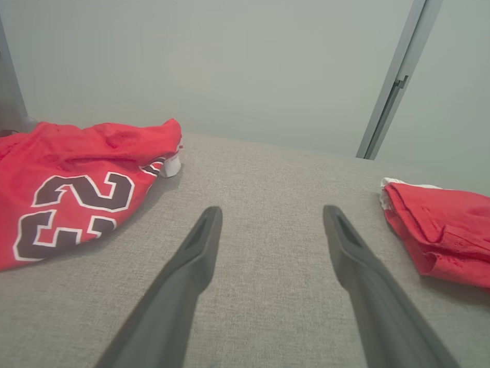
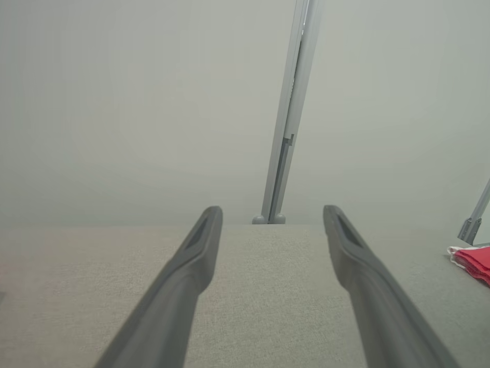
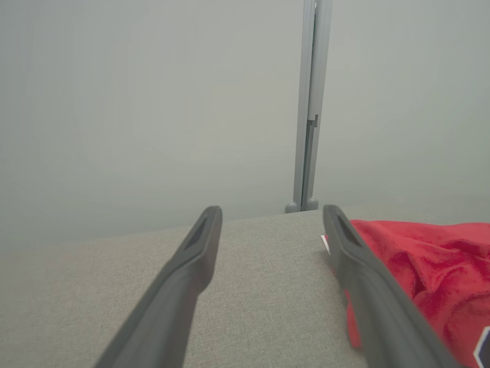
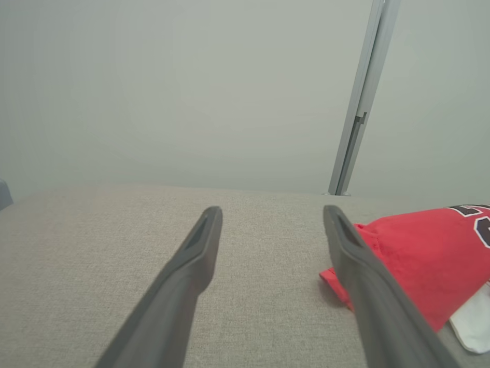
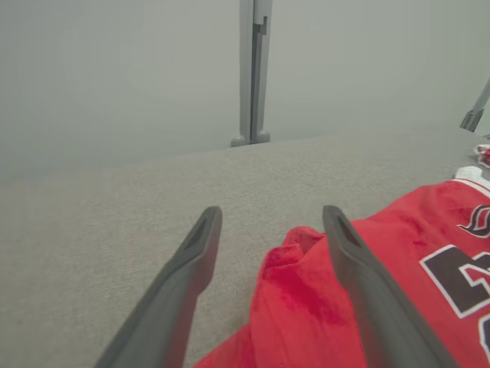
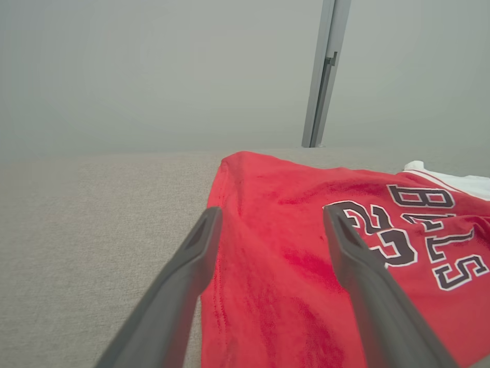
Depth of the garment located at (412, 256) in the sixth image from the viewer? Measured from the camera, the garment located at (412, 256) in the sixth image is 21.4 cm away.
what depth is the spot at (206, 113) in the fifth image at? Seen from the camera, the spot at (206, 113) in the fifth image lies at a depth of 61.3 cm.
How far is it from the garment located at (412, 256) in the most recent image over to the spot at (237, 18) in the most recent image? The real-world distance between the garment located at (412, 256) in the most recent image and the spot at (237, 18) in the most recent image is approximately 58.8 cm.
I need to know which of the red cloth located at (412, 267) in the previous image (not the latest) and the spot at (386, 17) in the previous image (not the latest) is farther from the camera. Measured from the camera, the farther of the red cloth located at (412, 267) in the previous image (not the latest) and the spot at (386, 17) in the previous image (not the latest) is the spot at (386, 17) in the previous image (not the latest).
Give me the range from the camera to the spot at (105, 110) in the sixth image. The camera sees the spot at (105, 110) in the sixth image at a depth of 63.6 cm.
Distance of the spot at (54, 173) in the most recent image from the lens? Along the camera's viewing axis, the spot at (54, 173) in the most recent image is 36.3 cm out.
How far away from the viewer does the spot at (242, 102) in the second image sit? Measured from the camera, the spot at (242, 102) in the second image is 66.1 cm away.
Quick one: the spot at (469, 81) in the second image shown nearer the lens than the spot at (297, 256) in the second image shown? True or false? False.
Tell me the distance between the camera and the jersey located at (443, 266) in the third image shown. The jersey located at (443, 266) in the third image shown has a depth from the camera of 18.9 cm.
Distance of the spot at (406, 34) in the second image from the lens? Relative to the camera, the spot at (406, 34) in the second image sits at a depth of 68.3 cm.
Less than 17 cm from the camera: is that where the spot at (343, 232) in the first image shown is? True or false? True.
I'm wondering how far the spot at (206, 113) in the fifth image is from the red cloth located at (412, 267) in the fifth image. The real-world distance between the red cloth located at (412, 267) in the fifth image and the spot at (206, 113) in the fifth image is approximately 54.4 cm.
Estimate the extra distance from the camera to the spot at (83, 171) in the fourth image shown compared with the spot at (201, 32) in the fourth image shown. Seen from the camera, the spot at (83, 171) in the fourth image shown lies further off than the spot at (201, 32) in the fourth image shown by about 13.0 cm.
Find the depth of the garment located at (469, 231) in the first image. Judging by eye, the garment located at (469, 231) in the first image is 20.8 cm from the camera.
